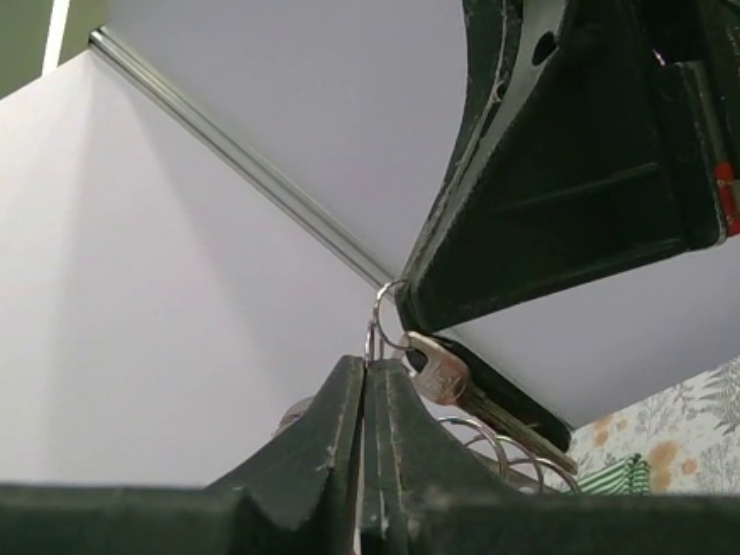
(1) Estimate the distance between the camera and the spot at (485, 483).
A. 7.8 cm B. 36.1 cm C. 3.6 cm D. 16.7 cm
Solution: A. 7.8 cm
(2) distance the spot at (210, 185) and the spot at (485, 483)
A. 173.2 cm B. 94.5 cm
Solution: B. 94.5 cm
(3) Please report the distance between the lens and the spot at (339, 180).
A. 44.8 cm B. 97.0 cm
Solution: B. 97.0 cm
(4) Camera-to-spot at (210, 185) range?
A. 161.5 cm B. 97.5 cm C. 267.4 cm
Solution: B. 97.5 cm
(5) What depth does the camera see the spot at (720, 82) at?
A. 17.0 cm B. 30.2 cm
Solution: A. 17.0 cm
(6) Would you say the spot at (90, 4) sits under 500 cm away from the camera?
A. Yes B. No
Solution: A. Yes
(7) Quick one: depth of the spot at (608, 434)?
A. 157.6 cm B. 90.1 cm
Solution: B. 90.1 cm
(8) I'd like the distance from the camera to the spot at (679, 390).
A. 35.5 cm B. 54.3 cm C. 127.6 cm D. 83.3 cm
Solution: D. 83.3 cm
